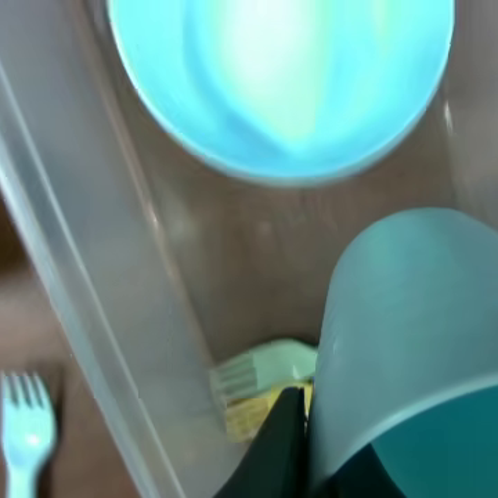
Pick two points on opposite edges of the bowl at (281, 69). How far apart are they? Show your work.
Real span ≈ 10.4 cm
Edge pixels: (137, 92), (435, 92)
Apparent span = 435 − 137 = 298 px
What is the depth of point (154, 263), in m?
0.227
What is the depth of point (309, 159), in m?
0.187
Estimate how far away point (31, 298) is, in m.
0.222
